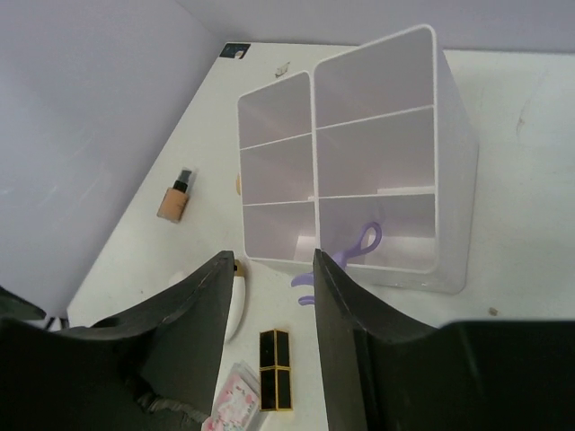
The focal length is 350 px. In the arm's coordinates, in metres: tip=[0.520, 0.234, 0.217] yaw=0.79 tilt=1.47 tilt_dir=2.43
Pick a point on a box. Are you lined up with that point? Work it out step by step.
Box: at (359, 162)
Spot straight below the gripper: (427, 343)
Error right in the picture ≈ -0.006 m
Error up in the picture ≈ 0.143 m
Picture right, in the arm's axes = (cos(yaw), sin(yaw)) = (cos(0.79), sin(0.79)) = (0.704, 0.710)
Picture up, in the arm's axes = (-sin(yaw), cos(yaw)) = (-0.710, 0.704)
Move = error right * picture right + error up * picture up = -0.006 * (0.704, 0.710) + 0.143 * (-0.710, 0.704) = (-0.106, 0.096) m
Target = tip + move = (0.520, 0.234) + (-0.106, 0.096) = (0.414, 0.330) m
Distance to move = sqrt((-0.106)^2 + 0.096^2) = 0.143 m
Lined up (within 0.02 m)? 0.143 >= 0.02, so no
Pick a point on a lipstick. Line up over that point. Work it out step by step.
Lipstick: at (276, 368)
Spot straight below the gripper: (427, 343)
Error right in the picture ≈ -0.141 m
Error up in the picture ≈ -0.006 m
Picture right, in the arm's axes = (cos(yaw), sin(yaw)) = (cos(0.79), sin(0.79)) = (0.704, 0.710)
Picture up, in the arm's axes = (-sin(yaw), cos(yaw)) = (-0.710, 0.704)
Move = error right * picture right + error up * picture up = -0.141 * (0.704, 0.710) + (-0.006) * (-0.710, 0.704) = (-0.095, -0.104) m
Target = tip + move = (0.520, 0.234) + (-0.095, -0.104) = (0.425, 0.130) m
Distance to move = sqrt((-0.095)^2 + (-0.104)^2) = 0.141 m
Lined up before moving (within 0.02 m)? 0.141 >= 0.02, so no
